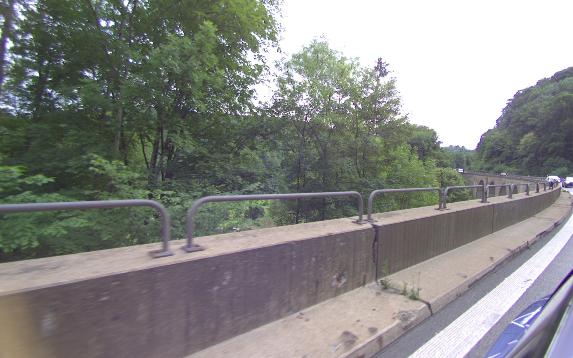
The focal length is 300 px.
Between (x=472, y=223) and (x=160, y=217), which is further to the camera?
(x=160, y=217)

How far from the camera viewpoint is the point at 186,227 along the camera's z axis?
10.1 m

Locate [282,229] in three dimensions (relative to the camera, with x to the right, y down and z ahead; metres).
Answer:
(-0.02, 3.13, 17.76)

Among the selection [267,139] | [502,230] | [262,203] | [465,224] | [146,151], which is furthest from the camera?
[146,151]

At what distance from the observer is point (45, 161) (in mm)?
10512

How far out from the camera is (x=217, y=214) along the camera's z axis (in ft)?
28.3

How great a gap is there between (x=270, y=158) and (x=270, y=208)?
28.2 feet

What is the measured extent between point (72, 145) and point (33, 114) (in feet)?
17.9

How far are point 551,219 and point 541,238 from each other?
350 centimetres

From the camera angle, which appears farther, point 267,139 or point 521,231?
point 267,139

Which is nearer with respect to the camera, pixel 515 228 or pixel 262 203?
pixel 515 228

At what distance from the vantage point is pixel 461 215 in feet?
18.2

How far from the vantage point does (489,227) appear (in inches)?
262

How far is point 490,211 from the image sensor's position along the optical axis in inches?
263

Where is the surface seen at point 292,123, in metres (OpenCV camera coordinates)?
(0.57, -2.99, 17.67)

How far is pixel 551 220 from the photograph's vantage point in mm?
9361

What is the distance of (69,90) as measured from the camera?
9097 mm

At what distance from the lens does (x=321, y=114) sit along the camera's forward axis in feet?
48.1

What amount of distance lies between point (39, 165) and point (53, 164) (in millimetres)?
472

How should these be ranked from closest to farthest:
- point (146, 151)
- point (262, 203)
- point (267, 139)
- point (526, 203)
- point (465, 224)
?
point (465, 224), point (526, 203), point (262, 203), point (267, 139), point (146, 151)

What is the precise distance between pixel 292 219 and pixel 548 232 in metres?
14.2

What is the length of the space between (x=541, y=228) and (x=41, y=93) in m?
18.3

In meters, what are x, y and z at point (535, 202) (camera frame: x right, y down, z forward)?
(8.44, 0.88, 9.91)
